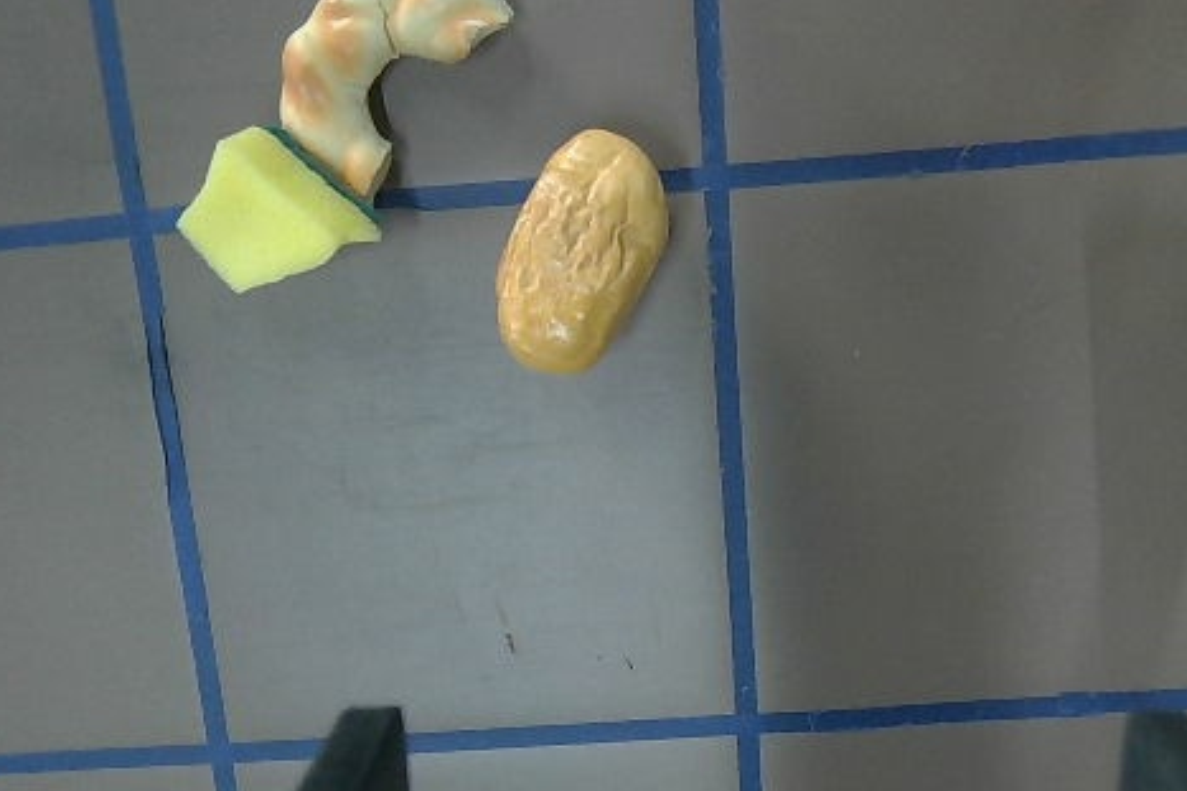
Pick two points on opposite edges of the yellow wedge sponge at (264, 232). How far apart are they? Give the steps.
True size ≈ 5.8 cm
Edge pixels: (224, 282), (316, 170)
Apparent size = sqrt((316 - 224)^2 + (282 - 170)^2) = 145 px
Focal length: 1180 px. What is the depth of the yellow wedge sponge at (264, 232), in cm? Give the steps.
Depth = focal length * true size / apparent size = 1180 * 5.8 / 145 = 47.2 cm
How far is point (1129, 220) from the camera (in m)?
0.474
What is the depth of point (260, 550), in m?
0.504
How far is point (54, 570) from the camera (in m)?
0.507
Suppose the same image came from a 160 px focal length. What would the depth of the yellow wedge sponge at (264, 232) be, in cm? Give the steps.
Depth = focal length * true size / apparent size = 160 * 5.8 / 145 = 6.4 cm
